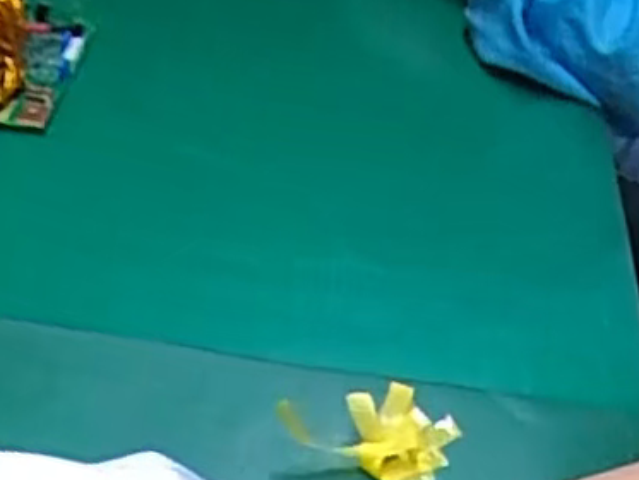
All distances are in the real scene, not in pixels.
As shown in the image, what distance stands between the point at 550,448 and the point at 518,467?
1.6 cm

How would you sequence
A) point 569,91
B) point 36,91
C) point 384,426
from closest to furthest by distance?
point 384,426 → point 36,91 → point 569,91

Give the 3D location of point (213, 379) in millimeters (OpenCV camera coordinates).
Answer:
(-46, 60, 461)

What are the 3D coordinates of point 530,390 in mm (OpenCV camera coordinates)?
(92, 65, 471)

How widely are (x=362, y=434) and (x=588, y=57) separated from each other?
1.053ft

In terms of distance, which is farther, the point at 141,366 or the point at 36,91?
the point at 36,91

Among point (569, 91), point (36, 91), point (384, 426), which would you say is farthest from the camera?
point (569, 91)

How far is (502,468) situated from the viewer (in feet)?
1.42

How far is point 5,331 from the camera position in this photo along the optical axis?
18.19 inches

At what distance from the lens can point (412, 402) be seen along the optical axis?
0.45m

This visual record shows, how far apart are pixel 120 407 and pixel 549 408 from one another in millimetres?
182

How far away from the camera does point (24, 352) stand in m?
0.46

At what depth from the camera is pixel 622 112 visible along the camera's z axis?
651 mm

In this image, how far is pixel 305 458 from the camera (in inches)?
16.84

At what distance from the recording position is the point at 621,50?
0.64 metres

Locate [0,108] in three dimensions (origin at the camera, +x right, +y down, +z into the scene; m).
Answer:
(-0.178, -0.073, 0.581)

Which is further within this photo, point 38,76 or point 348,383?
point 38,76

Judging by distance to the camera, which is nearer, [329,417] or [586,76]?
[329,417]

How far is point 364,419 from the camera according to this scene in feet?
1.42

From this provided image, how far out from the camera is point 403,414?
0.45 meters

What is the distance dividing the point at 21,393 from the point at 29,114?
199mm

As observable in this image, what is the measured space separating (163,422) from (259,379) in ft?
0.15

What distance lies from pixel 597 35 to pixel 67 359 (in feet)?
1.23
